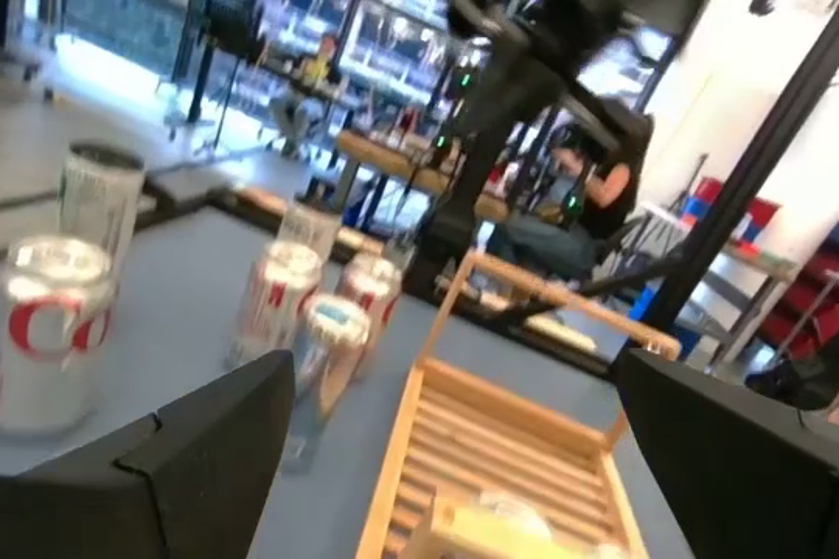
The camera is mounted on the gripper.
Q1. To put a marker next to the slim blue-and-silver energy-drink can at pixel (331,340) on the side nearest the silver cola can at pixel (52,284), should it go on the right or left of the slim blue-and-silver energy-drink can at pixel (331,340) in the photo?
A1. left

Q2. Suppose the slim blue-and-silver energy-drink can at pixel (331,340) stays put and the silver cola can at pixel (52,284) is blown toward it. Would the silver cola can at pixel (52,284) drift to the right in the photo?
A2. yes

